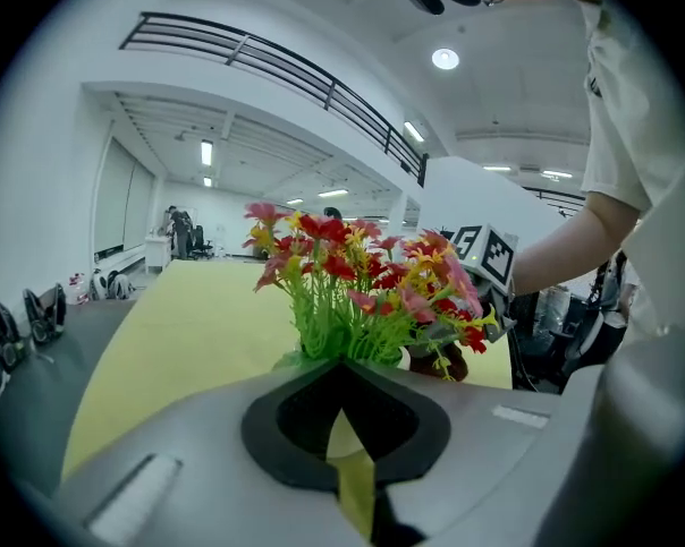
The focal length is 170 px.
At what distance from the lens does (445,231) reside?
3.253 meters

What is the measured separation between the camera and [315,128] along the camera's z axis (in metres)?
1.846

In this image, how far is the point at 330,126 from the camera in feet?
6.362

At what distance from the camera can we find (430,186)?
12.241ft

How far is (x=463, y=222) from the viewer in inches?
124.67
